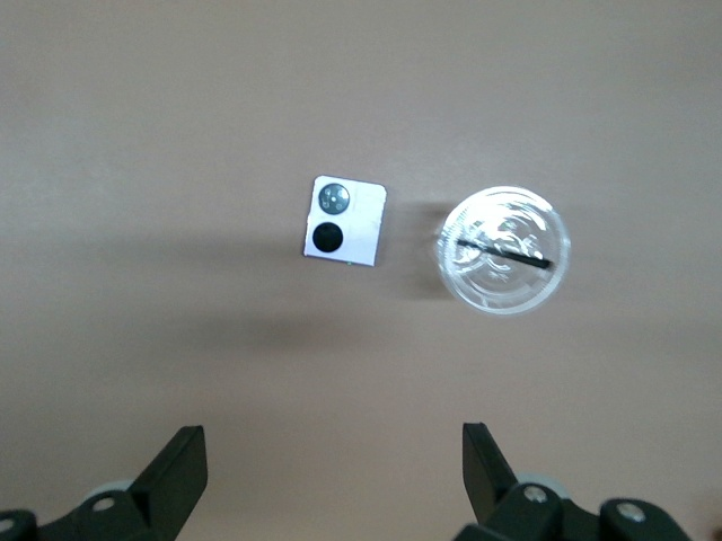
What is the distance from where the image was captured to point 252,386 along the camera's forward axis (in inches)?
18.98

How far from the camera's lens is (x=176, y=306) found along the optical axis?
1.543 ft

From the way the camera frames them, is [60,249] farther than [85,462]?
No

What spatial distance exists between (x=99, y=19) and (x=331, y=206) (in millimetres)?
299

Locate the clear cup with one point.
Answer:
[503,250]

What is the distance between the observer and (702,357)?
18.82 inches

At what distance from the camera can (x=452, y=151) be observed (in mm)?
451

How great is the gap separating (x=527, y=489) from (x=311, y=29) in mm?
455

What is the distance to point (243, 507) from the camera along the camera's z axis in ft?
1.640

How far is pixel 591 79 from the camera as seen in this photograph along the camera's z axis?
1.450 ft

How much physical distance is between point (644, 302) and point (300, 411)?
1.298 feet

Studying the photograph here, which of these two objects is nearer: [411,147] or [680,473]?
[411,147]

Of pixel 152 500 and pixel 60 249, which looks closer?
pixel 152 500

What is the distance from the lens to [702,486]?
49.6 centimetres

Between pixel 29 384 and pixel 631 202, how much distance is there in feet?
2.237

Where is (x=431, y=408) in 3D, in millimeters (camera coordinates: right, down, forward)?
(75, 152, 486)

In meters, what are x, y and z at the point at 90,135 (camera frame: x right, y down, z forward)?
(-0.283, -0.142, 0.449)

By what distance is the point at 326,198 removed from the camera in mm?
453
